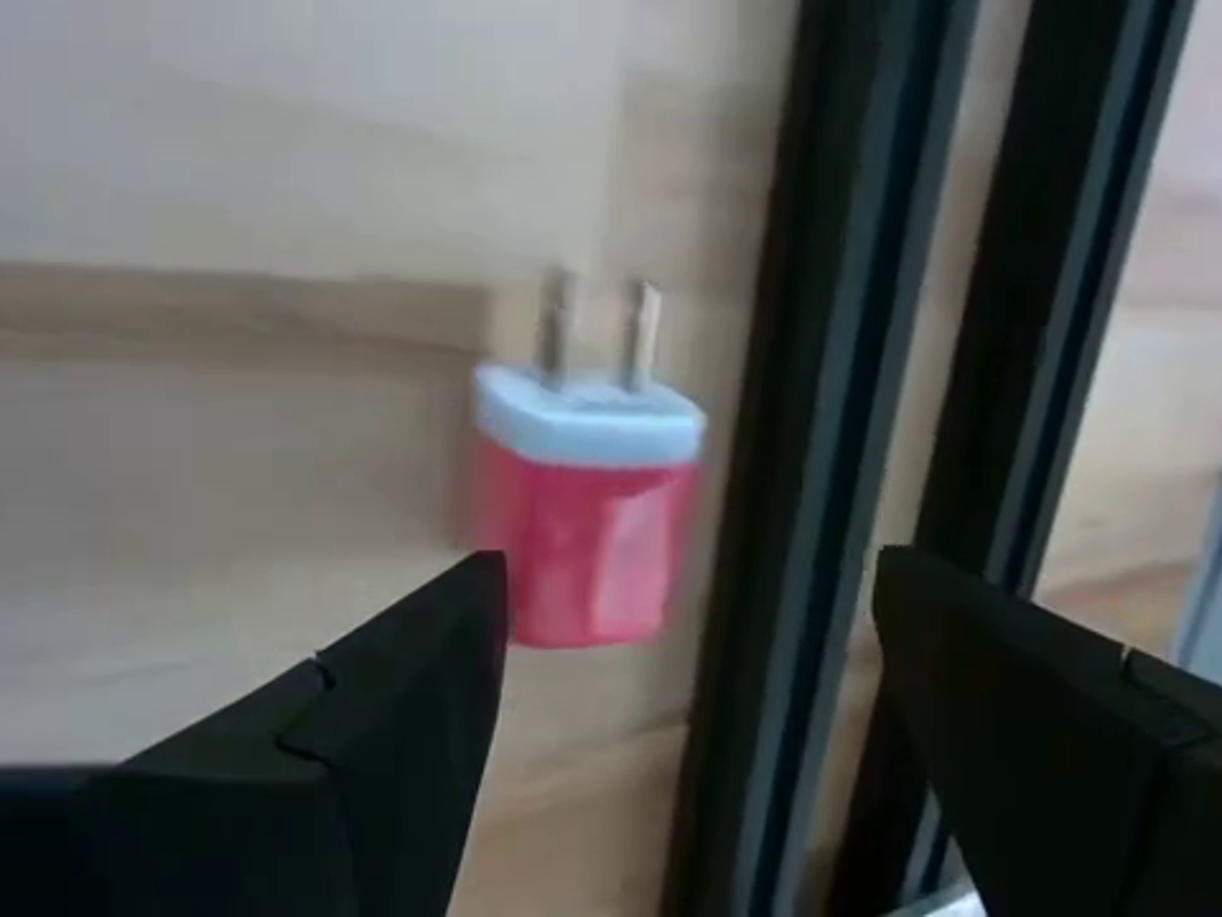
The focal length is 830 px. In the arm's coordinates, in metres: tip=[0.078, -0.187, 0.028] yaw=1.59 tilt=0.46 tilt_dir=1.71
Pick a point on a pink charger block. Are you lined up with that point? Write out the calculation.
Pink charger block: pixel (591, 444)
Spot straight below the gripper: (668, 556)
Gap right in the picture ≈ -0.012 m
Gap up in the picture ≈ 0.018 m
Picture right, in the arm's axes = (cos(yaw), sin(yaw)) = (cos(1.59), sin(1.59)) = (-0.019, 1.000)
Picture up, in the arm's axes = (-sin(yaw), cos(yaw)) = (-1.000, -0.019)
Move = gap right * picture right + gap up * picture up = -0.012 * (-0.019, 1.000) + 0.018 * (-1.000, -0.019) = (-0.018, -0.012) m
New position = tip + move = (0.078, -0.187) + (-0.018, -0.012) = (0.060, -0.199) m
Distance to move = sqrt((-0.018)^2 + (-0.012)^2) = 0.022 m
Lined up (within 0.02 m)? 0.022 >= 0.02, so no
